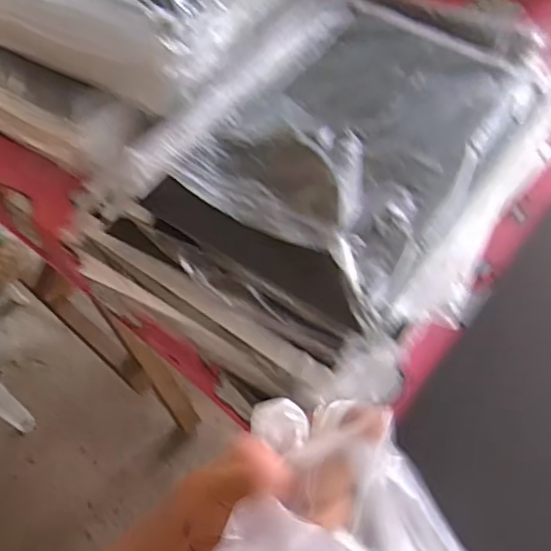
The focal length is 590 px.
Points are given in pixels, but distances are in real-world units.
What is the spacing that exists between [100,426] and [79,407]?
0.245 feet

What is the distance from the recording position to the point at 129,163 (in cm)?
55.3

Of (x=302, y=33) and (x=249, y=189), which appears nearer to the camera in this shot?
(x=249, y=189)

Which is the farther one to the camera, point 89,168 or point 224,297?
point 89,168

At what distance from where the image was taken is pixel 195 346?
1.709 feet

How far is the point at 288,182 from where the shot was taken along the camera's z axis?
22.13 inches

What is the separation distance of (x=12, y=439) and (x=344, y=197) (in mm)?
1215

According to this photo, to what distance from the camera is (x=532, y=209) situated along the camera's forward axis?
61.5 cm

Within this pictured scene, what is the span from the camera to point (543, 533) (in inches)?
20.52

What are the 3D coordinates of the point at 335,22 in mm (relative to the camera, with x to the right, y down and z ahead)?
(68, -285, 703)

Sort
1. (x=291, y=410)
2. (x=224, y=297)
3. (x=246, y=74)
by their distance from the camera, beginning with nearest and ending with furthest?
(x=291, y=410), (x=224, y=297), (x=246, y=74)

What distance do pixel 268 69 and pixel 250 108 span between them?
0.06m

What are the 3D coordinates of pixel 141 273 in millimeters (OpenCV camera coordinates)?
(-123, -1, 536)

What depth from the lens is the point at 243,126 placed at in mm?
604

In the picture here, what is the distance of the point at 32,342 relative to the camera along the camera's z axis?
149.6cm

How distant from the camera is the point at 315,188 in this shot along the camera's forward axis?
1.814 ft

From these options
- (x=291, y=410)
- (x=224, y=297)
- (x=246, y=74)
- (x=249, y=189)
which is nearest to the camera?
(x=291, y=410)

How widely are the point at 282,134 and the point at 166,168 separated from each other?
4.65 inches

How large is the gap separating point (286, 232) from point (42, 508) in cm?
114.2

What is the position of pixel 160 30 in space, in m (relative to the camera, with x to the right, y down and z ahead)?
(-0.105, -0.220, 0.552)

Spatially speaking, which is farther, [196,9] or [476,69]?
[476,69]

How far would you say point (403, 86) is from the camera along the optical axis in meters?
0.66

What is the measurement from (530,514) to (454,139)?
0.36 metres
